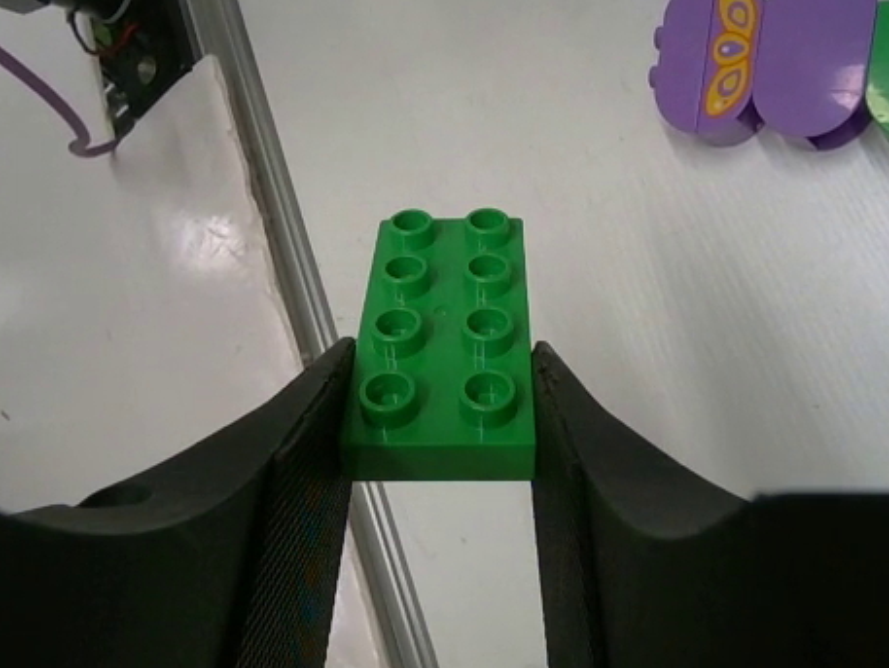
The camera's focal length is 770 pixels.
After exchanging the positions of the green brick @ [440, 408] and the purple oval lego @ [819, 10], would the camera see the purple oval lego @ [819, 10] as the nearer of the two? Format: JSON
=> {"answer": "yes"}
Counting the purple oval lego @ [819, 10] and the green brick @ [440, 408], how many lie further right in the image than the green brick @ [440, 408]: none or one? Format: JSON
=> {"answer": "one"}
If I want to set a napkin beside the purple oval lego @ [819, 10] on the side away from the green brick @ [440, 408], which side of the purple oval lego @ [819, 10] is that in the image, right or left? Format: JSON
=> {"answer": "right"}
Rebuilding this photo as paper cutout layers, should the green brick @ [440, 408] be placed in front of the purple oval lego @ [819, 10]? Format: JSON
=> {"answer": "yes"}
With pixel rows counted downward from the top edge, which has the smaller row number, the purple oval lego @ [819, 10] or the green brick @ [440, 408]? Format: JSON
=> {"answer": "the purple oval lego"}
